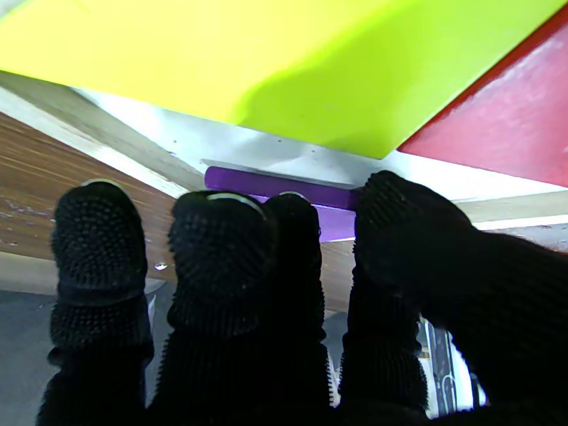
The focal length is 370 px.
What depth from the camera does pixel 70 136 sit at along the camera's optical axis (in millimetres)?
92

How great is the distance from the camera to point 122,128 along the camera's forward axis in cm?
9.9

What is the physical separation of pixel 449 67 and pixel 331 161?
0.053m

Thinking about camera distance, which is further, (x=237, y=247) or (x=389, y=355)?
(x=389, y=355)

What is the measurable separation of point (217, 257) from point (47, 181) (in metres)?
0.108

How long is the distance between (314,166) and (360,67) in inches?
2.15

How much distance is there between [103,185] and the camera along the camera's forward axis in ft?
0.264

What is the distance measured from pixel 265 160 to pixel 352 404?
7.8cm

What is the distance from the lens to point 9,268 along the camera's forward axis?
283mm

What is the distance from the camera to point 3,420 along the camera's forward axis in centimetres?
29.4

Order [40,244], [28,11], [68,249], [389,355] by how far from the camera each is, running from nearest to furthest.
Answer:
[28,11]
[68,249]
[389,355]
[40,244]

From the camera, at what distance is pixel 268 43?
64mm

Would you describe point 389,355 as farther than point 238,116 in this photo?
Yes

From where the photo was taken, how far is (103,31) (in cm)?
6.1

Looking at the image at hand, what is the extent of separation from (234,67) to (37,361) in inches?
14.69

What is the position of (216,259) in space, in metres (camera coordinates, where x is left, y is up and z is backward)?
(0.013, -0.009, -0.069)

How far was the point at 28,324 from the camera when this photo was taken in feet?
1.061

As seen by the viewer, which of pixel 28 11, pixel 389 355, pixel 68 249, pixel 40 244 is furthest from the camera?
pixel 40 244

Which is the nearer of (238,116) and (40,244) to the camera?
(238,116)

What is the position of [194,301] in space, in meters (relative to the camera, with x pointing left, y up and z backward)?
(0.021, -0.020, -0.082)

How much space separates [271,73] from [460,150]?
5.3 centimetres

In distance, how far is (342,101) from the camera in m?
0.078

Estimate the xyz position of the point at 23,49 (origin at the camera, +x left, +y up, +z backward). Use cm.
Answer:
(4.9, 3.1, -6.4)
